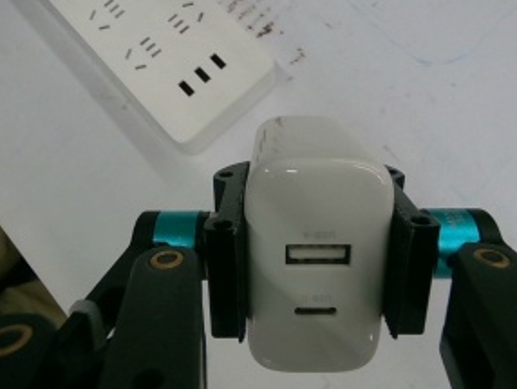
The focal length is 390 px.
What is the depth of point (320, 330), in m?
0.09
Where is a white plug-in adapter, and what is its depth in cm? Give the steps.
Position in the image: (319, 187)
Endpoints: (250, 245), (385, 245)
Size in pixels = 385 - 250 = 135 px
Physical size ≈ 2.8 cm
Depth = focal length × physical size / size in pixels = 390 × 2.8 / 135 = 8.1 cm
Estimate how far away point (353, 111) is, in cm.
28.1
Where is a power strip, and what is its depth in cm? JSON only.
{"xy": [185, 58], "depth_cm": 26.6}
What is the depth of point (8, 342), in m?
0.06
